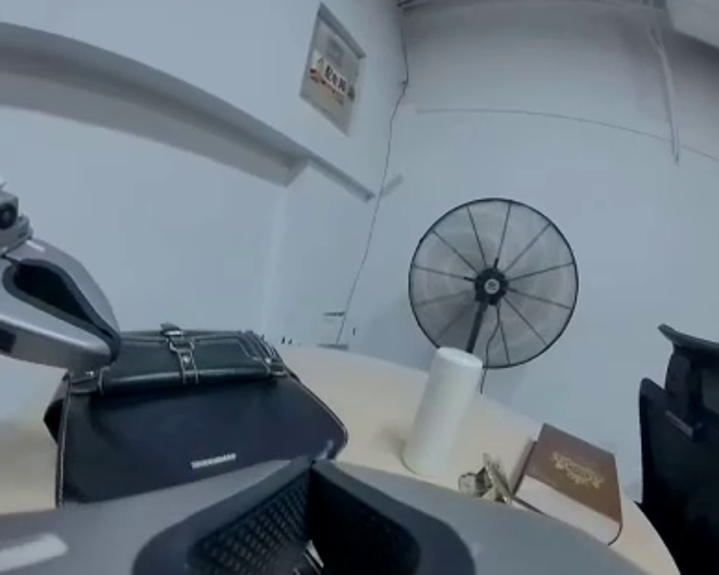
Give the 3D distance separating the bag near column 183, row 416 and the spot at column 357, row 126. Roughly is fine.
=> 163cm
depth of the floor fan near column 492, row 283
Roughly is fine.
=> 126cm
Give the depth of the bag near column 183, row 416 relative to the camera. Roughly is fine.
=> 20cm
